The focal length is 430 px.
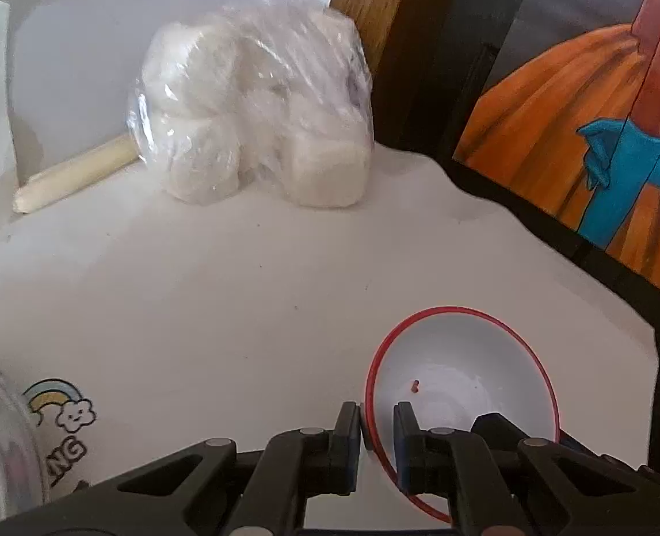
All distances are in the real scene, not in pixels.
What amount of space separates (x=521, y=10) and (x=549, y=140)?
0.21 meters

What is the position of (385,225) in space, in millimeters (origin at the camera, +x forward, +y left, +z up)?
(360, -46, 36)

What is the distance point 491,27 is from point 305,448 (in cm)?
63.0

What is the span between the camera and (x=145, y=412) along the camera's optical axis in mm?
204

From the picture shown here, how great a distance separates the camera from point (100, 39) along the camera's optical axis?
0.27 metres

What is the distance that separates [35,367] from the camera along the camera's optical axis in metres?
0.20

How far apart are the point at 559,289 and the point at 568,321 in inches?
1.55

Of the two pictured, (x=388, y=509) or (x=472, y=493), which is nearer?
(x=472, y=493)

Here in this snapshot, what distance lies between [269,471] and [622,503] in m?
0.07

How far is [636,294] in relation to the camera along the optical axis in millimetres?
611

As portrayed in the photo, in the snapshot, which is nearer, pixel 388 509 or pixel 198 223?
pixel 388 509

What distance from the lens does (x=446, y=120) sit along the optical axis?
0.65 metres

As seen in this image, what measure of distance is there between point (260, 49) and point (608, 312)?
380 millimetres

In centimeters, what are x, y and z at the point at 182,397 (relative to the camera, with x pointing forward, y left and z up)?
(21.6, 8.1, -6.8)

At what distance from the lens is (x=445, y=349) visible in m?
0.17

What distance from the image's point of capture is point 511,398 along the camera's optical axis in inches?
6.50

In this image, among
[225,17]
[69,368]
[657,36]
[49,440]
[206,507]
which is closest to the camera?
[206,507]

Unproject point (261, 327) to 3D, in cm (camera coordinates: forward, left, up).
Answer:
(26.0, 4.2, -3.6)

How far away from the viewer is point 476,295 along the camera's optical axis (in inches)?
12.77

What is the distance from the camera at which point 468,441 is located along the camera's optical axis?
92 millimetres

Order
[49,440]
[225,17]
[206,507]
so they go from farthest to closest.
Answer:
1. [225,17]
2. [49,440]
3. [206,507]

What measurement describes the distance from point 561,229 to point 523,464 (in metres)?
0.66

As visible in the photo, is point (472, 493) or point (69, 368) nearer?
point (472, 493)
